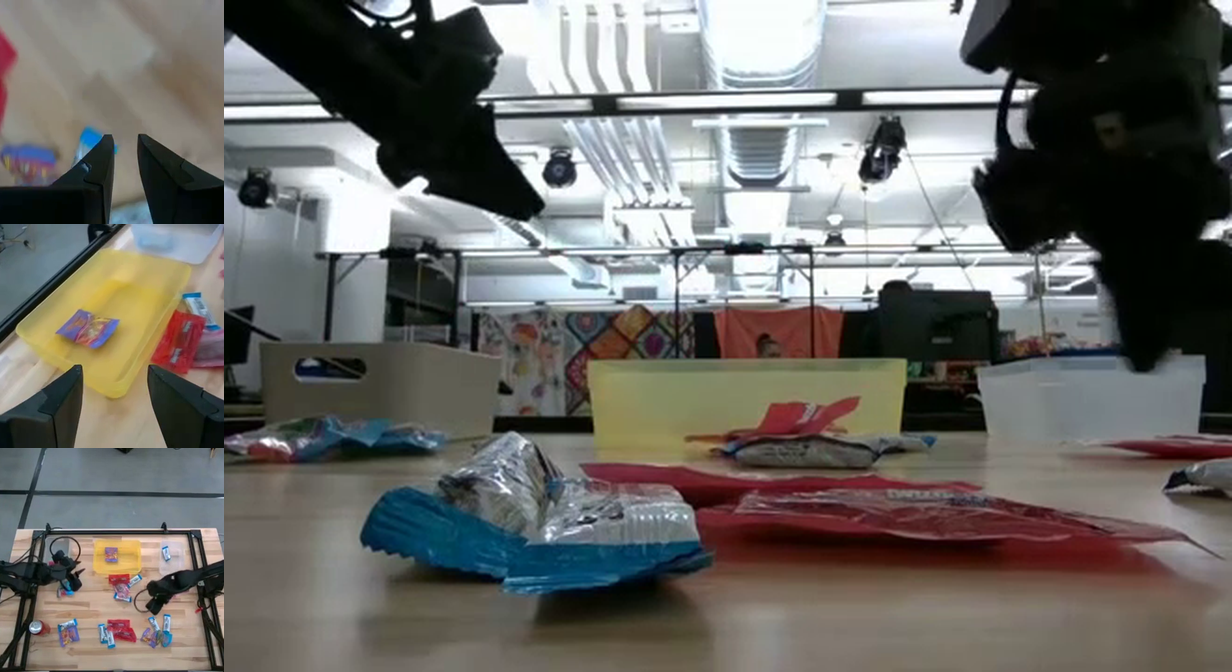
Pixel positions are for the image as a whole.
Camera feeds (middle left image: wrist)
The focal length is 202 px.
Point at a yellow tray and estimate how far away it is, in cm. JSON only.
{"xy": [146, 292], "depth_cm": 40.5}
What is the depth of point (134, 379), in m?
0.293
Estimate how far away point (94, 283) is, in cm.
43.6
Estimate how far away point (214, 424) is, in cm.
5.5
